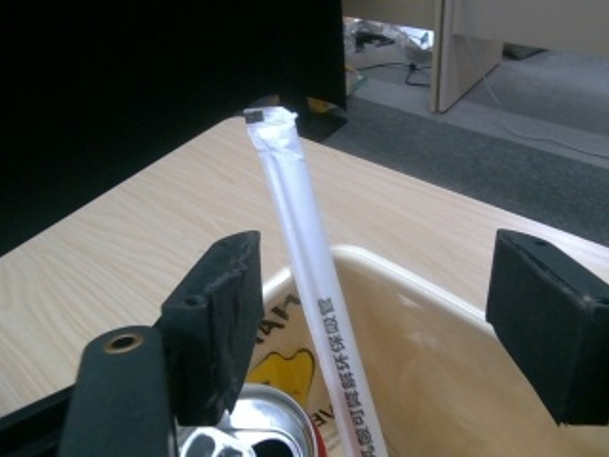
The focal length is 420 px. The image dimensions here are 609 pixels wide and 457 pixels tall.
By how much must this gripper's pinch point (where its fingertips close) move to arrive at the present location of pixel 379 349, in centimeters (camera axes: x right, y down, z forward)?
(2.2, 5.8, 10.6)

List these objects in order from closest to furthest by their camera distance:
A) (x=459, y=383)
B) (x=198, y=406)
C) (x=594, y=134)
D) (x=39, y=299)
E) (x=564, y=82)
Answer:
1. (x=198, y=406)
2. (x=459, y=383)
3. (x=39, y=299)
4. (x=594, y=134)
5. (x=564, y=82)

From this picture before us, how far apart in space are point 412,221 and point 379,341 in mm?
210

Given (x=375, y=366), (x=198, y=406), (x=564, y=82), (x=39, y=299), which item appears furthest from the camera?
(x=564, y=82)

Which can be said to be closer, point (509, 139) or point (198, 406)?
point (198, 406)

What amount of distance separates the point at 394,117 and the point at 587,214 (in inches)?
32.97

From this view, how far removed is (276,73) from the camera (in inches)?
59.58

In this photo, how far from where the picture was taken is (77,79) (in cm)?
93.5

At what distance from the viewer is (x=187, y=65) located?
1166 mm

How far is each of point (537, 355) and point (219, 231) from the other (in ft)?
1.266

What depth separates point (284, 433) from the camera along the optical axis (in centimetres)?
13.4

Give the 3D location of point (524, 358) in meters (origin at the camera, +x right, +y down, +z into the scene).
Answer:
(0.045, 0.027, 0.081)

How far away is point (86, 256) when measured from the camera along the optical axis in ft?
1.457

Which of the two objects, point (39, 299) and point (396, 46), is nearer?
point (39, 299)

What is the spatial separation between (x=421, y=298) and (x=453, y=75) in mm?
1684

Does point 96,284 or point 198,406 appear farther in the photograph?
point 96,284

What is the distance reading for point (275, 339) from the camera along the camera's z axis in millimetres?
198

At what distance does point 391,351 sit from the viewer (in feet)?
0.694

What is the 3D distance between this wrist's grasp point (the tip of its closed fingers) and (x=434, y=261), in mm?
270

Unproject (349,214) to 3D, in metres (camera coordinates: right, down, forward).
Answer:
(0.047, -0.015, 0.424)

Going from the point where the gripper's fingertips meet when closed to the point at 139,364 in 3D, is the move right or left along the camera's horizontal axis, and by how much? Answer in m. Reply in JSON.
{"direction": "left", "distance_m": 0.041}

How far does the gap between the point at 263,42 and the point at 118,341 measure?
1.492m

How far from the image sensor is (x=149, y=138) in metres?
1.123

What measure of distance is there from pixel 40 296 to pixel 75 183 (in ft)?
2.200

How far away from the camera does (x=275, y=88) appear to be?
1531 mm

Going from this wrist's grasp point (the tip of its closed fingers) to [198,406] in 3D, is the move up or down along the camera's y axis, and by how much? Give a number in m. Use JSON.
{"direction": "down", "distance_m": 0.024}

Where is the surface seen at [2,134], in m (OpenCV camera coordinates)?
(-0.589, -0.185, 0.857)
